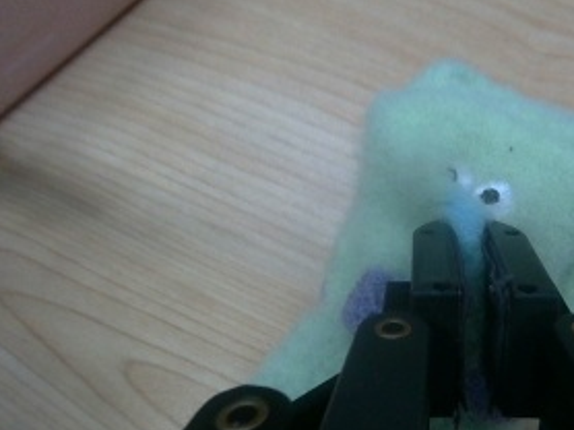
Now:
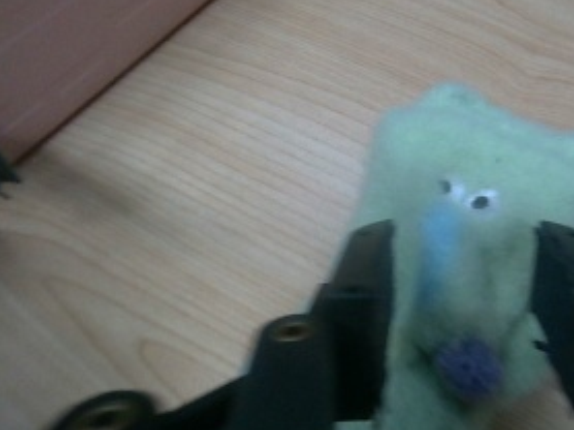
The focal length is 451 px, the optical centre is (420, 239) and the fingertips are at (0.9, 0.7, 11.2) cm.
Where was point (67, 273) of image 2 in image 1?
[27, 287]
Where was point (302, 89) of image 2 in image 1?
[290, 69]
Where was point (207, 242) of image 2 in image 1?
[196, 244]
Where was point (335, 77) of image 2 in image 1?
[326, 55]
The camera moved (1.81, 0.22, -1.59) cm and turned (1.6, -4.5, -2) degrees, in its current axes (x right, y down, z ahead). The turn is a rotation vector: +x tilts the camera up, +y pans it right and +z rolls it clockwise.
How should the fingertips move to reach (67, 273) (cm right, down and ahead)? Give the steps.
Same point in image 1: (27, 287)
Lens distortion: small
Corrected for the turn = (27, 287) rotated by (-1.6, 4.5, 2) degrees = (83, 284)
Shift in x = 83 - 67 = 16 px
Pixels from centre = 83 - 420 = -337 px
Depth = (focal length * move right - pixels from centre * move ahead) / shift = (451 * 1.81 - (-337) * (-1.59)) / 16 = (816.31 - 535.83) / 16 = 280.48 / 16 = 17.5 cm
Right of the camera ≈ -13.9 cm
Down from the camera ≈ 1.4 cm
Offset = (right, down, depth) - fingertips = (-13.9, 1.4, 17.5) - (0.9, 0.7, 11.2) = (-14.8, 0.7, 6.3) cm
Between the fingers? no
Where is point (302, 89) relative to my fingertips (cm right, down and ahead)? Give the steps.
Same point in image 1: (290, 69)
Lens distortion: small
Corrected for the turn = (290, 69) rotated by (-1.6, 4.5, 2) degrees = (334, 83)
Shift in x = 334 - 302 = 32 px
Pixels from centre = 334 - 420 = -86 px
Depth = (focal length * move right - pixels from centre * move ahead) / shift = (451 * 1.81 - (-86) * (-1.59)) / 32 = (816.31 - 136.74) / 32 = 679.57 / 32 = 21.2 cm
Right of the camera = (x - centre x) * depth / focal length = (302 - 420) * 21.2 / 451 = -5.5 cm
Down from the camera = (y - centre y) * depth / focal length = (89 - 239) * 21.2 / 451 = -7.1 cm
Offset = (right, down, depth) - fingertips = (-5.5, -7.1, 21.2) - (0.9, 0.7, 11.2) = (-6.4, -7.8, 10.0) cm
Between the fingers? no
